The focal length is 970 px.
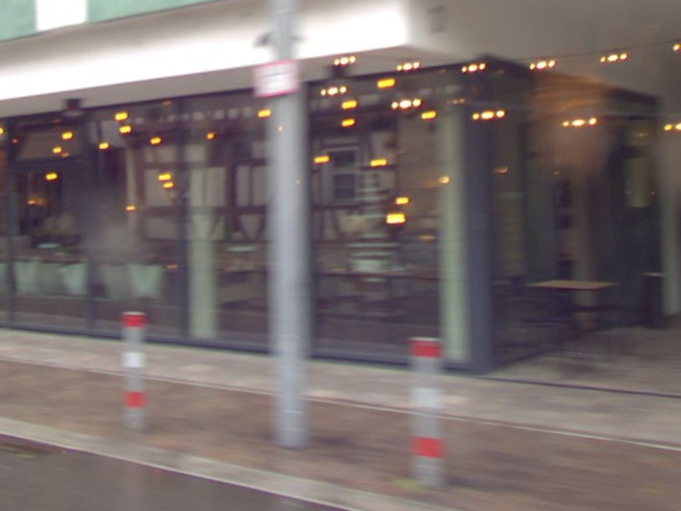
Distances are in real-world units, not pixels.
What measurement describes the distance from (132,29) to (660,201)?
7177 mm

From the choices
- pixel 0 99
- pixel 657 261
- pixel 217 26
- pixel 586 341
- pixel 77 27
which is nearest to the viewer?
pixel 217 26

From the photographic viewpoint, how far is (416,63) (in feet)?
28.5

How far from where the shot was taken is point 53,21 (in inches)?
347

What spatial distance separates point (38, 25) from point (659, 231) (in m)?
7.96

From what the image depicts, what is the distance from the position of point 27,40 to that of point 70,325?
3723mm

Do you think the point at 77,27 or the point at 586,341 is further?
the point at 586,341

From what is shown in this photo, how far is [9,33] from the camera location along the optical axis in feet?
30.0

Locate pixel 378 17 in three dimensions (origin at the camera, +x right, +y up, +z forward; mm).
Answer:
(279, 1788, 7469)

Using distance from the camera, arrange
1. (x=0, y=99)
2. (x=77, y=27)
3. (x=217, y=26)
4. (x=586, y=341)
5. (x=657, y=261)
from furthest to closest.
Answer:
(x=657, y=261)
(x=586, y=341)
(x=0, y=99)
(x=77, y=27)
(x=217, y=26)

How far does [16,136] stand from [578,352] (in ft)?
22.6

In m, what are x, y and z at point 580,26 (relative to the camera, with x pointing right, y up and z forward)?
(2.42, 2.29, 10.20)

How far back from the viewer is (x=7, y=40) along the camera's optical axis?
9.47 meters

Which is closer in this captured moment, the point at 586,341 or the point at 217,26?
the point at 217,26

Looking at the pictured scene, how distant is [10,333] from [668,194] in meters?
9.37

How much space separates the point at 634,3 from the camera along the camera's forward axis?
9.17 metres

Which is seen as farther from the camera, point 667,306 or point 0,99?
point 667,306

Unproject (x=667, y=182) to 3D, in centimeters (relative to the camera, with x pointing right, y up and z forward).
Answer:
(461, 105, 1454)

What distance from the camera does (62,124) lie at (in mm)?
11120

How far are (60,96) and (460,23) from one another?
14.2ft

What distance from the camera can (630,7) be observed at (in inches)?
368

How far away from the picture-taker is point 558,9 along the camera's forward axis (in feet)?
30.5

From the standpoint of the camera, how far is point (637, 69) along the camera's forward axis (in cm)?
1185
